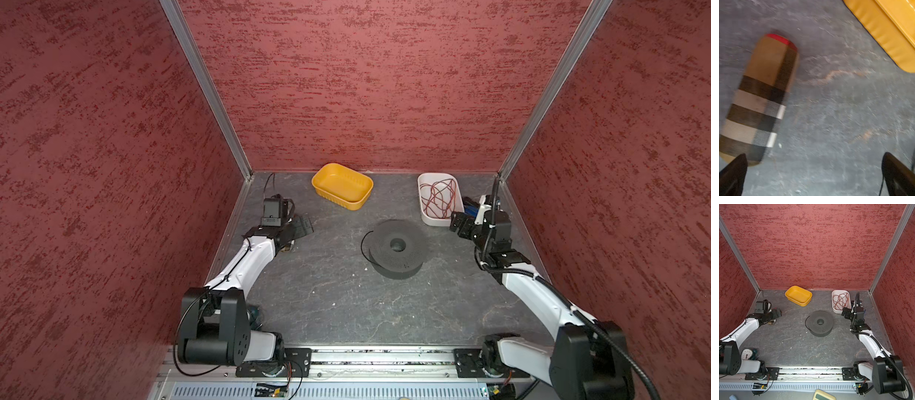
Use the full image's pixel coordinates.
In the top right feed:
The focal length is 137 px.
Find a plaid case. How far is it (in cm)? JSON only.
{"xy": [760, 99], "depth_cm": 16.3}
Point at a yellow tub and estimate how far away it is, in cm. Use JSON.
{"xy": [874, 19], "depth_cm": 23.1}
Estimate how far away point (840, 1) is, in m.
0.27
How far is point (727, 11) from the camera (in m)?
0.21
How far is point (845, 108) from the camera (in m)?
0.23
